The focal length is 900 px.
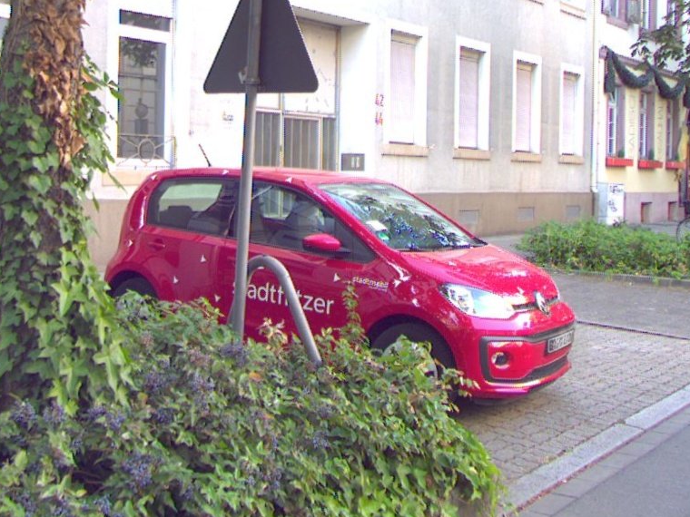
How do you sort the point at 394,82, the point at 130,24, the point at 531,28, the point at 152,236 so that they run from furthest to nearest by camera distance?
the point at 531,28
the point at 394,82
the point at 130,24
the point at 152,236

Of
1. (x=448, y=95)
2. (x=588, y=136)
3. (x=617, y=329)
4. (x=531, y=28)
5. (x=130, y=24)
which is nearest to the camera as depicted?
(x=617, y=329)

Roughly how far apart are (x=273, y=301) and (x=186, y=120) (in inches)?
240

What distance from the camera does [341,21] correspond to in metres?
15.4

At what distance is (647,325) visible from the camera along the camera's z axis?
376 inches

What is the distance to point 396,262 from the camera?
19.0 feet

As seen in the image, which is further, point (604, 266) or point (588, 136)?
point (588, 136)

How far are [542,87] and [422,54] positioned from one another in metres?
5.08

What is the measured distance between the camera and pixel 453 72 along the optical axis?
685 inches

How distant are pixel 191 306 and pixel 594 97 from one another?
18.4m

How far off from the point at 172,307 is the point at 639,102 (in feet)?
70.8

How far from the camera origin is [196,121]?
1189cm

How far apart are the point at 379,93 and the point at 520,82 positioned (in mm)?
5485

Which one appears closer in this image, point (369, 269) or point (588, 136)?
point (369, 269)

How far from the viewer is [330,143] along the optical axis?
15.4 meters

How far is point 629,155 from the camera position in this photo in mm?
24669

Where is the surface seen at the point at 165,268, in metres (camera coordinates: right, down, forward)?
(-1.36, 0.07, 6.78)

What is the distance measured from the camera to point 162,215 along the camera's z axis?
277 inches

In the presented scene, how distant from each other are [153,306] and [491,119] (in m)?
13.0

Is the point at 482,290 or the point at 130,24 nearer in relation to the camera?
the point at 482,290

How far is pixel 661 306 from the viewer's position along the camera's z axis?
10.8m

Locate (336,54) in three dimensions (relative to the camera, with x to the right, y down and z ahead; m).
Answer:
(-0.15, -3.37, 15.37)

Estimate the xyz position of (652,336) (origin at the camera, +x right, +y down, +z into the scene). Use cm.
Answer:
(278, 66, 894)
